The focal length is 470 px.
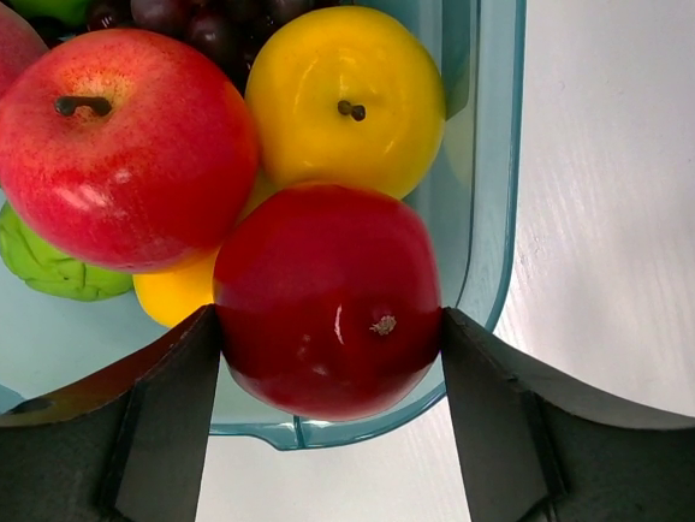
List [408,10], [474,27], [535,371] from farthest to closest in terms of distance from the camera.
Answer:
[408,10], [474,27], [535,371]

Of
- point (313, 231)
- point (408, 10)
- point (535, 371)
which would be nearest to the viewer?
point (535, 371)

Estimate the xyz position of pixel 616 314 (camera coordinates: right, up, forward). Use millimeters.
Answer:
(133, -26, 231)

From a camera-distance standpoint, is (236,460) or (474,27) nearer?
(474,27)

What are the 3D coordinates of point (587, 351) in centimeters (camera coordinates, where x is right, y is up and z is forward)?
(12.1, -4.6, 23.6)

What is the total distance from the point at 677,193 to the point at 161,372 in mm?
235

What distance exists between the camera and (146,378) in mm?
89

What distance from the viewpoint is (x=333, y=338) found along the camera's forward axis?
4.68 inches

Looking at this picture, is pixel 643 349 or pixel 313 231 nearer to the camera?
pixel 313 231

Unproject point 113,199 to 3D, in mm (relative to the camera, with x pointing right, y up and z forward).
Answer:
(-66, 17, 130)

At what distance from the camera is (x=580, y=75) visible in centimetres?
21.6

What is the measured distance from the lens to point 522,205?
229 millimetres

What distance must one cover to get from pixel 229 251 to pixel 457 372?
2.94 inches

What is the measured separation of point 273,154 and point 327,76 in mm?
34

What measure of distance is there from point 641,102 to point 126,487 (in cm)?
24.6

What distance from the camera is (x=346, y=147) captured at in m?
0.169

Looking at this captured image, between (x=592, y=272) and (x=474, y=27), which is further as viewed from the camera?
(x=592, y=272)

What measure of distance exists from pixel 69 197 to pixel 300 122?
0.258 feet

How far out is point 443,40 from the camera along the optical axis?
0.190 metres

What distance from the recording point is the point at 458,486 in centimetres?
25.7

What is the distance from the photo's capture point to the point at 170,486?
9.9 cm

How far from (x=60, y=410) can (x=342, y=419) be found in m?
0.081

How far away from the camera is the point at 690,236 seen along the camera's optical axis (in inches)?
8.69
